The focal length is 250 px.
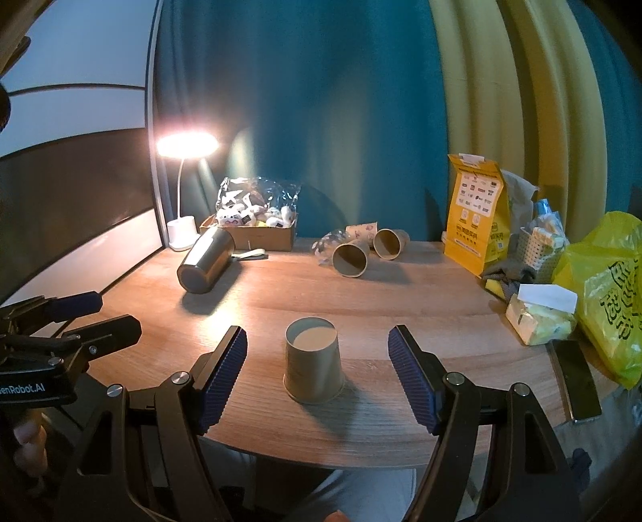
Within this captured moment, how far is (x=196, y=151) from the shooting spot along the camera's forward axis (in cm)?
56.2

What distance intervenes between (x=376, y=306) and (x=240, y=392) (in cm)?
25.8

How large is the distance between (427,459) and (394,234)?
47.5 centimetres

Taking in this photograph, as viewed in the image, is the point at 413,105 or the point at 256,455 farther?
the point at 413,105

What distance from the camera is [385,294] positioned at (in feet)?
1.44

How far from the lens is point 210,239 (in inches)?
19.10

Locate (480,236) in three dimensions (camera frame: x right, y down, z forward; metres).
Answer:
(0.344, -0.057, 0.440)

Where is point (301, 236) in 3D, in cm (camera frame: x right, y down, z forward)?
(-4.8, -8.0, 72.5)

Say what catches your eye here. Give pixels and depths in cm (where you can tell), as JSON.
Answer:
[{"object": "lit desk lamp", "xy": [184, 146], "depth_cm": 51.2}, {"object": "steel tumbler", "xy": [207, 261], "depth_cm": 43.8}, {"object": "yellow plastic bag", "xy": [610, 289]}, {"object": "wooden table", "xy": [401, 289], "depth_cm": 45.1}, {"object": "yellow paper bag", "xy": [475, 216], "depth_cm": 45.1}, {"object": "tissue pack", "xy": [540, 317]}]

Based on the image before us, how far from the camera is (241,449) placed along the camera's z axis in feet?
0.62

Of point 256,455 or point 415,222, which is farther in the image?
point 415,222

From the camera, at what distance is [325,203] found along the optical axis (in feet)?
2.27

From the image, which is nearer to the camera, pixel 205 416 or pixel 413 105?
pixel 205 416

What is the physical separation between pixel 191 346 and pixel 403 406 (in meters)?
0.30

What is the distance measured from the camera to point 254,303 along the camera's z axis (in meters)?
0.42

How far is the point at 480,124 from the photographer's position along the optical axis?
1.583 feet

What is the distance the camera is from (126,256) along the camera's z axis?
495 mm

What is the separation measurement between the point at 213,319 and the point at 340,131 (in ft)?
1.74
